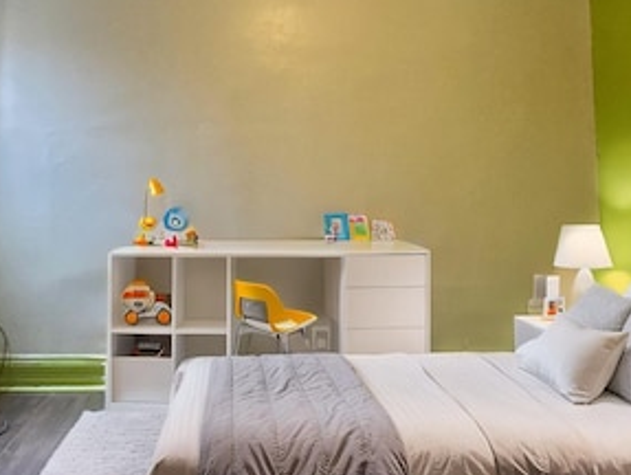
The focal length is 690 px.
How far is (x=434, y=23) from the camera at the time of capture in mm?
3877

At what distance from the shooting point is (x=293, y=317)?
11.3 feet

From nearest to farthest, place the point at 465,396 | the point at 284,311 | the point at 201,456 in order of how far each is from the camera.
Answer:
the point at 201,456, the point at 465,396, the point at 284,311

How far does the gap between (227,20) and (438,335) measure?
2.14m

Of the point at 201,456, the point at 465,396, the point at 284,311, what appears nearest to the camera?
the point at 201,456

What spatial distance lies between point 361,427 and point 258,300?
1.24 metres

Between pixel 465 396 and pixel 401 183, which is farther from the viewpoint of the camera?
pixel 401 183

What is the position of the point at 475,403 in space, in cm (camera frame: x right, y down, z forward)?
(52, 53, 249)

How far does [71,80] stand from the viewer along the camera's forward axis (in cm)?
371

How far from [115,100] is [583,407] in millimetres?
2717

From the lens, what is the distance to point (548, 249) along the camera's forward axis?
4.04 metres

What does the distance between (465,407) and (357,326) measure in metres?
1.16

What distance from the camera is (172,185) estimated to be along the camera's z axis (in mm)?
3851

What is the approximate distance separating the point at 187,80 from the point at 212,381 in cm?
186

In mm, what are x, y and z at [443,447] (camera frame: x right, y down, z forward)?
(364, 599, 2216)

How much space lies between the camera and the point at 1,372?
381cm

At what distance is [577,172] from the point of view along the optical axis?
4.01 m

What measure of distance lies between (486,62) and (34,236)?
275 centimetres

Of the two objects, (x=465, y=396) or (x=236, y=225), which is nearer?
(x=465, y=396)

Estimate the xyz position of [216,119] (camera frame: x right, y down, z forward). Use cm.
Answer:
(-57, -68, 383)

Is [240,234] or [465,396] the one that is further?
[240,234]

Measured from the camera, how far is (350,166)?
3.92m

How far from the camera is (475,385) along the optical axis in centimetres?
269
